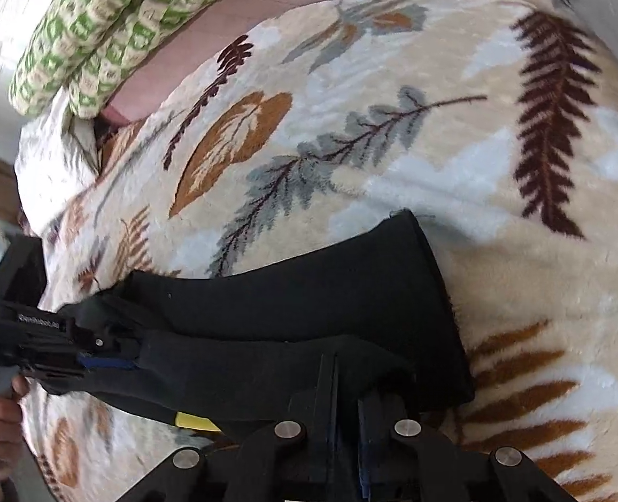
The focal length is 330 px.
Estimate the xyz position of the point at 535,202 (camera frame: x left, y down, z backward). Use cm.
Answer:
(-11.5, -2.8, -13.9)

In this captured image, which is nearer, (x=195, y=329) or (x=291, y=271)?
(x=291, y=271)

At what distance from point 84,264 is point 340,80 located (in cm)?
48.1

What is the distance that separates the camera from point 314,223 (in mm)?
213

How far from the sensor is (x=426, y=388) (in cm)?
13.0

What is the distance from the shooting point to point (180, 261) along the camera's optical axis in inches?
11.48

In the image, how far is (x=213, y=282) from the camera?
0.804 ft

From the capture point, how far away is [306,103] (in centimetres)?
26.5

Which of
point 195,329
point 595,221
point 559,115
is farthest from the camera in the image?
point 195,329

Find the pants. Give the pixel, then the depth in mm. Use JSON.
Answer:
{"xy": [291, 308], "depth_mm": 187}

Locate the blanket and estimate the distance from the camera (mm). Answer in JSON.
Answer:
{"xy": [521, 211], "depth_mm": 142}

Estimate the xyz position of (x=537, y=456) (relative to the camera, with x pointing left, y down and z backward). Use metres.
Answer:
(-0.097, 0.088, -0.096)

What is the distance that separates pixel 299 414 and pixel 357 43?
30.7 cm

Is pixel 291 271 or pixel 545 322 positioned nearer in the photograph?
pixel 545 322

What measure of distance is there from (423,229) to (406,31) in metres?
0.200

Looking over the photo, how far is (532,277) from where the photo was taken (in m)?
0.127

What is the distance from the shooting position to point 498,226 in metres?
0.144

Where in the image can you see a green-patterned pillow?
(131, 3)

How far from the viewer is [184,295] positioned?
25.9cm

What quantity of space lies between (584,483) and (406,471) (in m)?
0.109
